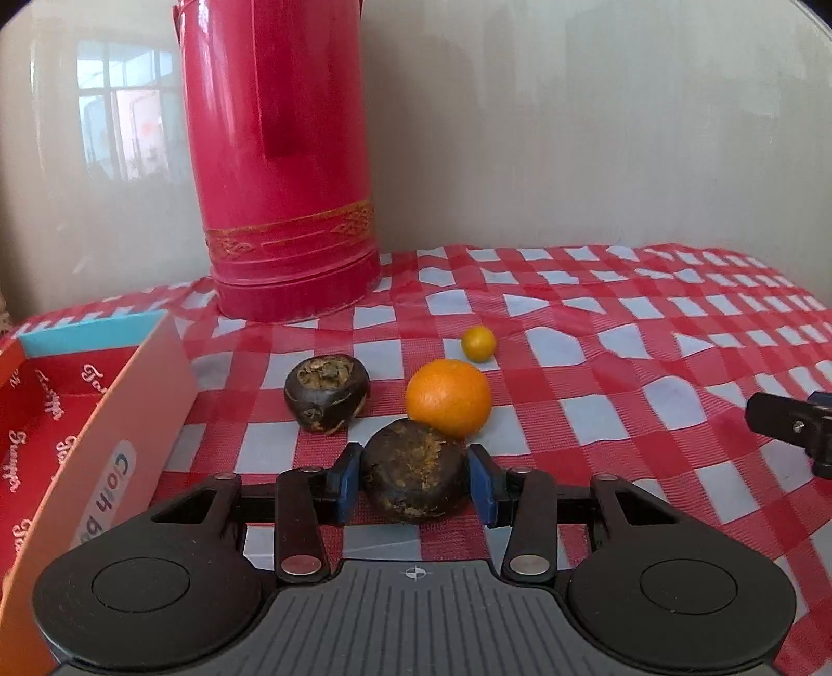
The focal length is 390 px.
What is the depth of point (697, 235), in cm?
42.1
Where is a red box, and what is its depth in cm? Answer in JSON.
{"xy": [99, 453], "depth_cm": 11.4}
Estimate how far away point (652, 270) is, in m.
0.345
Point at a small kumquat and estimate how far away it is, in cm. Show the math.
Position in the image: (479, 343)
Edge pixels: (471, 327), (487, 360)
Size in the image = √((487 − 471)² + (360 − 327)²) = 37 px
True size ≈ 2.1 cm
Distance from the camera = focal length × true size ÷ size in the image = 390 × 2.1 ÷ 37 = 22.1 cm
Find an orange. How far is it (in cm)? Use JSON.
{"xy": [449, 397], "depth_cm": 16.3}
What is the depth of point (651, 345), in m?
0.232
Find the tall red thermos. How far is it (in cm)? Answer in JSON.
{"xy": [281, 156], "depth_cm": 21.7}
